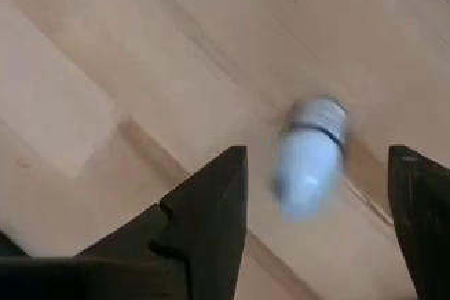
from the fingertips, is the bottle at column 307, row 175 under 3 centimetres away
Yep.
